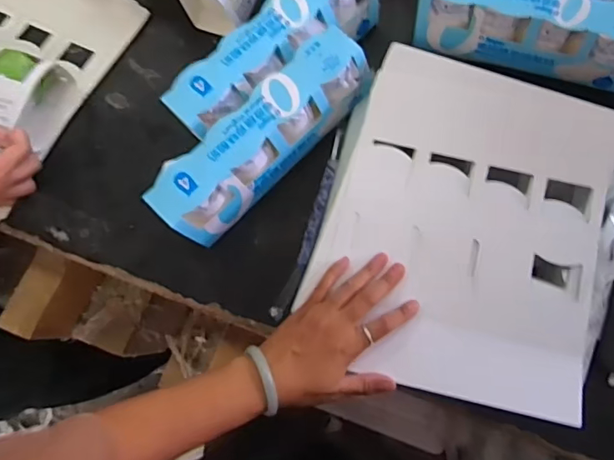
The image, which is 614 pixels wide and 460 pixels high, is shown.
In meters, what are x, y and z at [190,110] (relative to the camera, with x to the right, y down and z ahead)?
(-0.118, -0.127, 0.530)

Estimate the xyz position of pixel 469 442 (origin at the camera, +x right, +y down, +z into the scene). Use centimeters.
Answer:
(19.3, 24.9, 57.9)

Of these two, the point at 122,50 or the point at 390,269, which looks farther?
the point at 122,50

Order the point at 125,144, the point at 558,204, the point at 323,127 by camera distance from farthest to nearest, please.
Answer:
the point at 125,144
the point at 323,127
the point at 558,204

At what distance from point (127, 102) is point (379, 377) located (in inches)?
17.70

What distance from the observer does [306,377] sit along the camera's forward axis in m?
0.462

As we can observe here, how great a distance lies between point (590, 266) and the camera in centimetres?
46.7

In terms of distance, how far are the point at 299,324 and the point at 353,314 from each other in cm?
5.2

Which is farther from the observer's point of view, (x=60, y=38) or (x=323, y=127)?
(x=60, y=38)

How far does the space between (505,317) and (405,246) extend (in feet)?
0.408

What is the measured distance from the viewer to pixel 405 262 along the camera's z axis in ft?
1.667

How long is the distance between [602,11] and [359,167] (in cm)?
32.8

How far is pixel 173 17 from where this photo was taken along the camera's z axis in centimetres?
65.1

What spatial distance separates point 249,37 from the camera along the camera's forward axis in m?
0.534

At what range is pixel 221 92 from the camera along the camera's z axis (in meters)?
0.531

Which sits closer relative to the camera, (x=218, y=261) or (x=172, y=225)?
(x=172, y=225)

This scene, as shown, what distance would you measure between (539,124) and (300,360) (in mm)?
346

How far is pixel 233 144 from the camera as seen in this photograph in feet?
1.686

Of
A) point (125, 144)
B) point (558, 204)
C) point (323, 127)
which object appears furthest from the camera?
point (125, 144)

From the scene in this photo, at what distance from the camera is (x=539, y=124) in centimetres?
49.4

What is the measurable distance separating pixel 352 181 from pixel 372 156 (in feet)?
0.117

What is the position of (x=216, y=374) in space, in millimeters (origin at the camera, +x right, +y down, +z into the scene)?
(-72, 120, 448)

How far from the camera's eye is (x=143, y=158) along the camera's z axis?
0.635m
